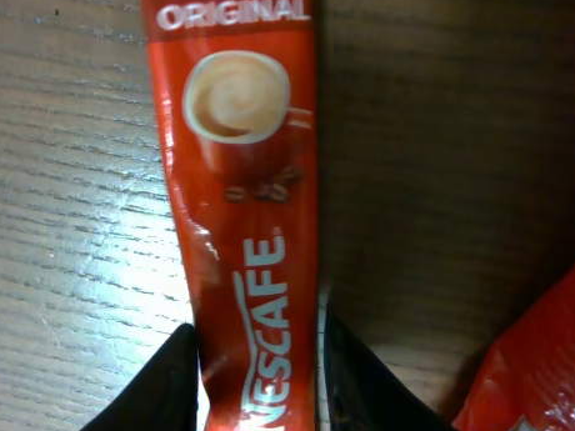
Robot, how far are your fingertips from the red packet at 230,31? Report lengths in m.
0.070 m
